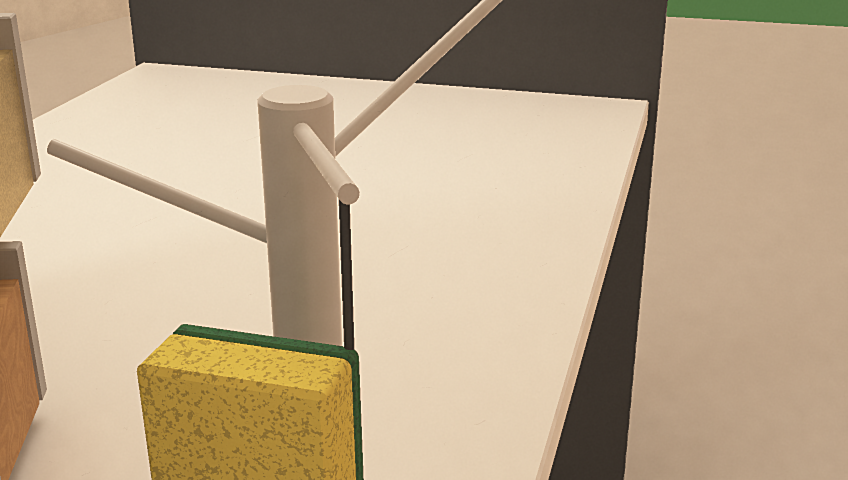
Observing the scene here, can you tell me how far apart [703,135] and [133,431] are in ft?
8.71

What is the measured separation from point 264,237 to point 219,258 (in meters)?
0.46

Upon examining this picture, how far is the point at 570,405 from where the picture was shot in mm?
1449

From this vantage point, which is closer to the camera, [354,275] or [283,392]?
[283,392]

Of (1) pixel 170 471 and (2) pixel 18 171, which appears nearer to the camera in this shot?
(1) pixel 170 471

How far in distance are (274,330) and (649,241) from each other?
6.788ft

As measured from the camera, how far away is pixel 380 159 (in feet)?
3.53

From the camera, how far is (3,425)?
0.58 metres

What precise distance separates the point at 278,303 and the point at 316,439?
0.12 metres

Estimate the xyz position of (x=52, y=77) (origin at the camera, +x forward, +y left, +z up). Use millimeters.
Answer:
(3643, 1250, 547)

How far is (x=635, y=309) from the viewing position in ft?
4.48

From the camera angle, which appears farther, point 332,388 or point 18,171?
point 18,171

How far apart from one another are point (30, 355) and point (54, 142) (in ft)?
0.80

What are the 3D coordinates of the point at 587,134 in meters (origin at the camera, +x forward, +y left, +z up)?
(1.146, -0.173, 0.112)

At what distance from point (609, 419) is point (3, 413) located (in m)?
0.99

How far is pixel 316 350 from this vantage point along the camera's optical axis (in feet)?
1.08

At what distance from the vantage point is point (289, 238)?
0.41 m

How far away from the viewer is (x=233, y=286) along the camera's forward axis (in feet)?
2.70

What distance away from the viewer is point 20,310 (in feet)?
2.03

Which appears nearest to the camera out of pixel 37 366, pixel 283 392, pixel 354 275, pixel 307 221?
pixel 283 392

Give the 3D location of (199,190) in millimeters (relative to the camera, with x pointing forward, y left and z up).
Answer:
(1002, 208, 46)

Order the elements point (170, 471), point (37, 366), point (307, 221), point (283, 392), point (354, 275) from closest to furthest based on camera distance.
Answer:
point (283, 392), point (170, 471), point (307, 221), point (37, 366), point (354, 275)

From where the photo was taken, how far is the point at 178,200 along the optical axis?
0.42m
